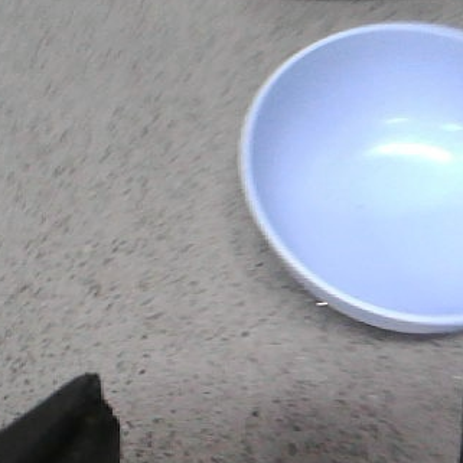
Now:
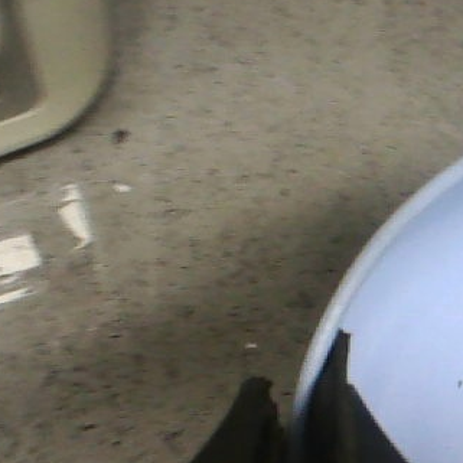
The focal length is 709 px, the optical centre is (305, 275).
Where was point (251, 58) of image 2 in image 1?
out of view
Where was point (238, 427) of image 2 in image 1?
on the gripper
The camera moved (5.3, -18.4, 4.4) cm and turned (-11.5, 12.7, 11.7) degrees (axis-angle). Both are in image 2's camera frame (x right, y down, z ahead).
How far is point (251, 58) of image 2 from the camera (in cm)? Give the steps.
Same point in image 1: out of view, so can't triangulate
Depth ≈ 32.9 cm
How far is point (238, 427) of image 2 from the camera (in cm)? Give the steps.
Same point in image 1: it moves with the camera, so can't triangulate
Depth ≈ 9.4 cm
